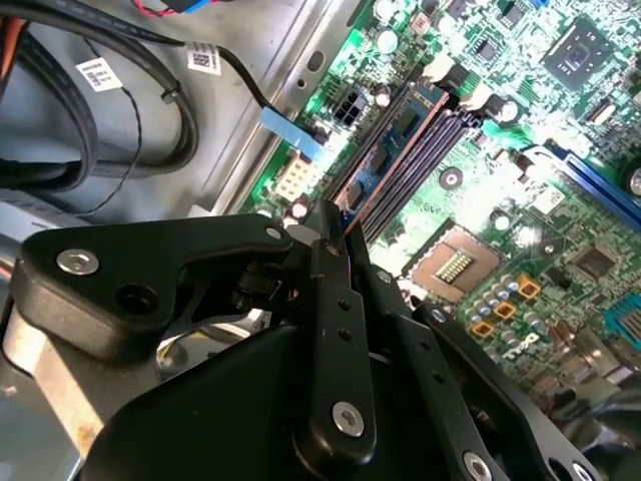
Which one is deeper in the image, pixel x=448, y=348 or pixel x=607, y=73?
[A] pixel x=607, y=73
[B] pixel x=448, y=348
[A] pixel x=607, y=73
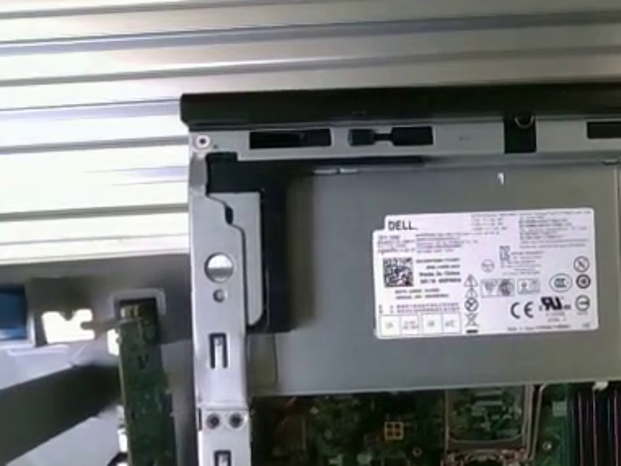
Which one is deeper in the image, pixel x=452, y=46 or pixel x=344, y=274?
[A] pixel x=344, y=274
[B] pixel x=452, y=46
[B] pixel x=452, y=46
